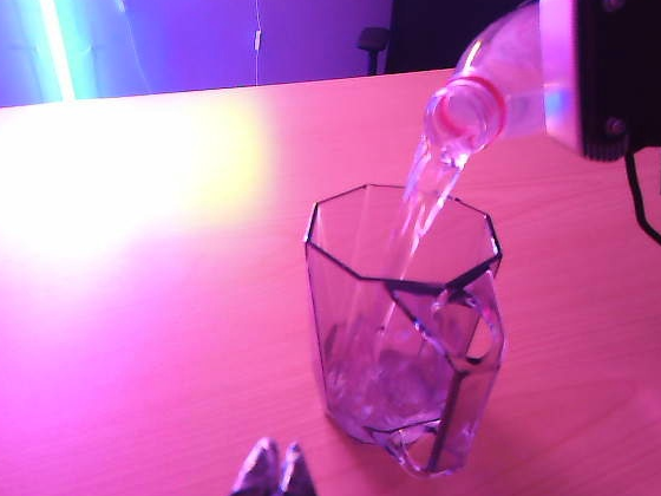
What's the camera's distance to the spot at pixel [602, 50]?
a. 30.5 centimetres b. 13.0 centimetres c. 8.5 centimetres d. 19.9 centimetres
d
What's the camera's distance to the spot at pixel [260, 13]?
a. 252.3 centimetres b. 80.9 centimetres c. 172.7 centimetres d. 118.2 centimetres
c
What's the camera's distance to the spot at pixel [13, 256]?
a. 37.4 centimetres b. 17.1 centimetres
a
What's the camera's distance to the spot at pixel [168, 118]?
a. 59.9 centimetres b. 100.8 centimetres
a
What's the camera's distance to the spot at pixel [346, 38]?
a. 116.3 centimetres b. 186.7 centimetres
b
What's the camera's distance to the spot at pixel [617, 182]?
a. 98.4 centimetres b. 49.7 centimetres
b
